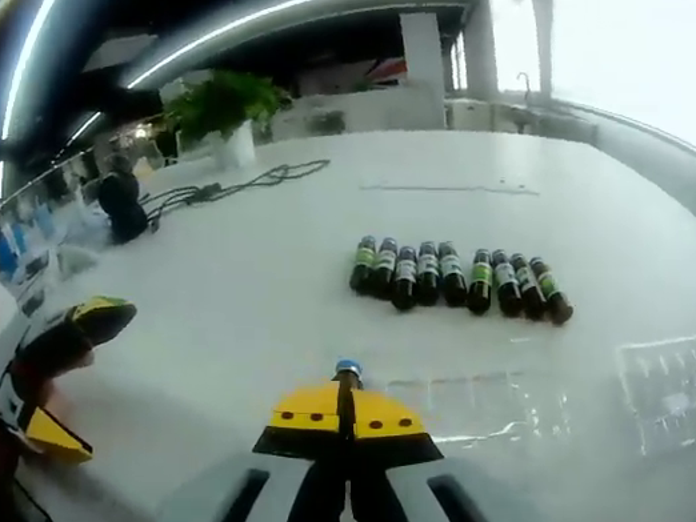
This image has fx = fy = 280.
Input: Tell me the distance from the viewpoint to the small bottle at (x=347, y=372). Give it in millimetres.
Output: Approximately 148 millimetres.
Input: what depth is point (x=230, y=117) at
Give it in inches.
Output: Approximately 26.0 inches.
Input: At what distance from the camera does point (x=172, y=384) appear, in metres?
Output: Approximately 0.168 metres.
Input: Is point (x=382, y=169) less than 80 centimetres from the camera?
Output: Yes.
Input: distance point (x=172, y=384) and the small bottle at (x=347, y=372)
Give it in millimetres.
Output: Approximately 137 millimetres.
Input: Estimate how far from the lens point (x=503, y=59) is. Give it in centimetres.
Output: Approximately 220.8 centimetres.
